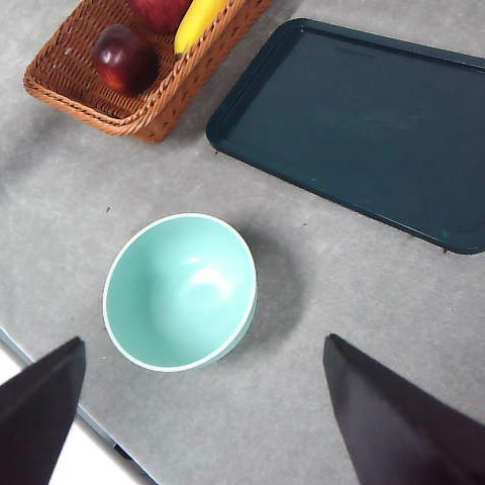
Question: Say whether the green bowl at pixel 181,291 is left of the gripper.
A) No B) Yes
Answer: B

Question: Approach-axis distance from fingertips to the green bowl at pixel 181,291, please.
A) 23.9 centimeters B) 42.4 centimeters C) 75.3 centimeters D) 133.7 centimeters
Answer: A

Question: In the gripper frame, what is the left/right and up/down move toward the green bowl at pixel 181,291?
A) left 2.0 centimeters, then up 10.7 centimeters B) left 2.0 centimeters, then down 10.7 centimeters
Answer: B

